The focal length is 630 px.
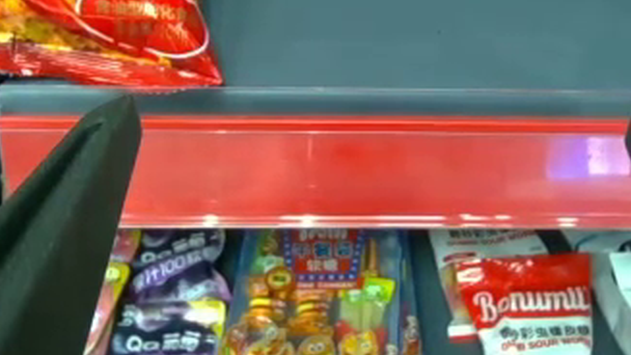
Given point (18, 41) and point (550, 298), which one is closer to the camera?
point (18, 41)

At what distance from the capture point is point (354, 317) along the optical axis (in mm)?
547

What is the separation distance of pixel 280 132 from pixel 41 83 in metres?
0.085

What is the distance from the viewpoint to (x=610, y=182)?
208 mm

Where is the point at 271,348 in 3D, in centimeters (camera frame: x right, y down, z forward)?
(-3.5, 14.0, 53.0)

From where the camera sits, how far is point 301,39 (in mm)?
232

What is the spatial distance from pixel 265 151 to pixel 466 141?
6.6cm

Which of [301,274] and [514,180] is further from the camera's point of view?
[301,274]

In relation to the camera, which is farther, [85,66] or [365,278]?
[365,278]

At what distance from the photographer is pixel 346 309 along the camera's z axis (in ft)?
1.807

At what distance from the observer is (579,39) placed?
231 millimetres

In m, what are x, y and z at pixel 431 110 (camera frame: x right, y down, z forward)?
(0.039, -0.022, 0.208)

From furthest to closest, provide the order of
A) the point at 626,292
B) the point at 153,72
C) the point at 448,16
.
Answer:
the point at 626,292 > the point at 448,16 > the point at 153,72

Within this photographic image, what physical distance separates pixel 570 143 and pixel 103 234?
0.154 meters

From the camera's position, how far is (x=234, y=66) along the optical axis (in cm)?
22.1

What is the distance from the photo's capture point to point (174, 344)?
0.561m

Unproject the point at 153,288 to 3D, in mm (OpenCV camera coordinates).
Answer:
(-151, 104, 608)

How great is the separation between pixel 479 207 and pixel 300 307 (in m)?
0.361

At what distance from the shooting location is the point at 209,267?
607mm

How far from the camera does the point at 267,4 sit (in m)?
0.250

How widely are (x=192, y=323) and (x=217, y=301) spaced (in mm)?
28

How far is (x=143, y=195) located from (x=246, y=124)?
44 mm

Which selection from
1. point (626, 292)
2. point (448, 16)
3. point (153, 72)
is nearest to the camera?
point (153, 72)
